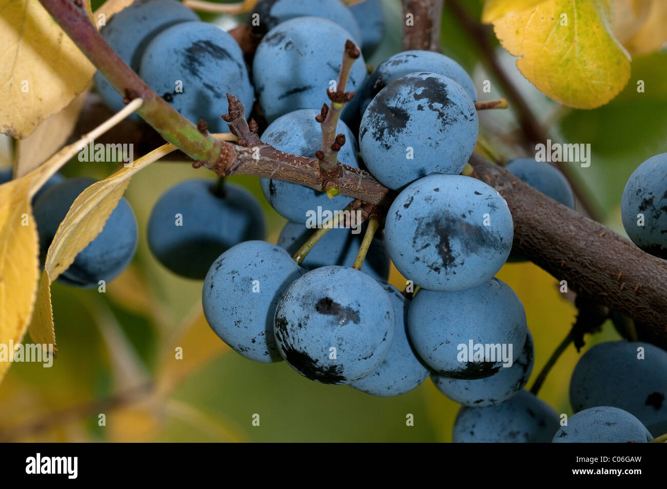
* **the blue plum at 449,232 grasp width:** 0.5 in.
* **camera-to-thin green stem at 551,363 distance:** 4.4 in.
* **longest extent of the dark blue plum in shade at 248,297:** 0.5 in.
